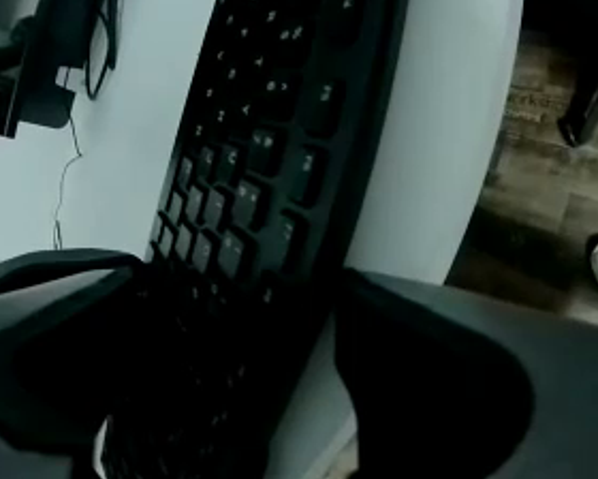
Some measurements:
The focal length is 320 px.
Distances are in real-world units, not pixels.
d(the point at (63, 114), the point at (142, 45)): 29 cm.
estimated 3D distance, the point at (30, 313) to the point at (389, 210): 11 cm.
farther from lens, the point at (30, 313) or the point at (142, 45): The point at (142, 45).
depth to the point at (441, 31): 10 cm.
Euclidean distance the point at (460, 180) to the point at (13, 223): 81 cm.
